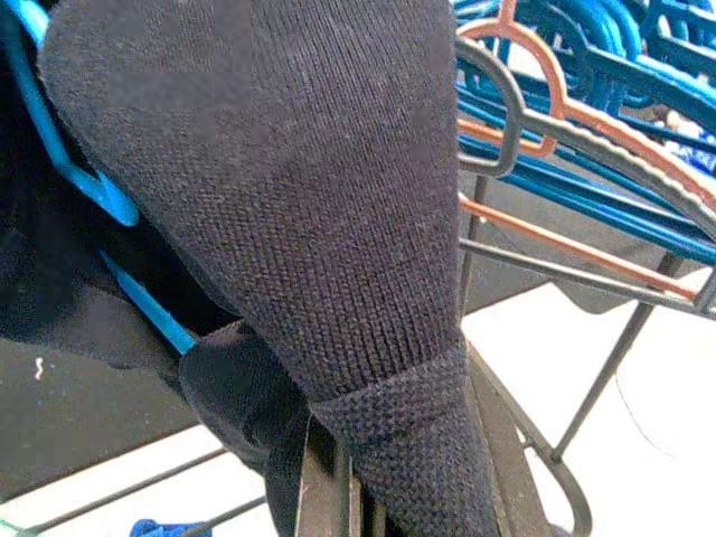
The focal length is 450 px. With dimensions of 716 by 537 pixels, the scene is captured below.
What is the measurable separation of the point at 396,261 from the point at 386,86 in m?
0.025

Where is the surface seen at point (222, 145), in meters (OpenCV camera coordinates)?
(-0.018, -0.015, 0.061)

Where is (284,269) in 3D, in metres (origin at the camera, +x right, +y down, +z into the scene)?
(-0.010, 0.001, 0.060)

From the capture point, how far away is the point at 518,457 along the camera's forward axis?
65 millimetres

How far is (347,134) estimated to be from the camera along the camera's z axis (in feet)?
0.200

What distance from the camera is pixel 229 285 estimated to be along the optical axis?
63 millimetres

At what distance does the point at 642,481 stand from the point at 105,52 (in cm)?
97.5

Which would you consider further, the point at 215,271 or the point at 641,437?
the point at 641,437

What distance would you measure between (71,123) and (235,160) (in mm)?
28

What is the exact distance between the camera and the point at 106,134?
0.210 ft

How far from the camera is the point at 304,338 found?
0.061 meters

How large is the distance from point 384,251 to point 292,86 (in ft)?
0.084

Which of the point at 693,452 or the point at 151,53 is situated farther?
the point at 693,452

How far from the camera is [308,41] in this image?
6.3 cm

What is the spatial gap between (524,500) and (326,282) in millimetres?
40

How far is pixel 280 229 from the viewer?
0.060m

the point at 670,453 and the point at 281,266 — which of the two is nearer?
the point at 281,266

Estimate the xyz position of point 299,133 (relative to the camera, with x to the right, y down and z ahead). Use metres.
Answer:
(-0.008, -0.017, 0.061)

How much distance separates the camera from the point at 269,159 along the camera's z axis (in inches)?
2.37

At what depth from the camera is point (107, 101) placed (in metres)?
0.063
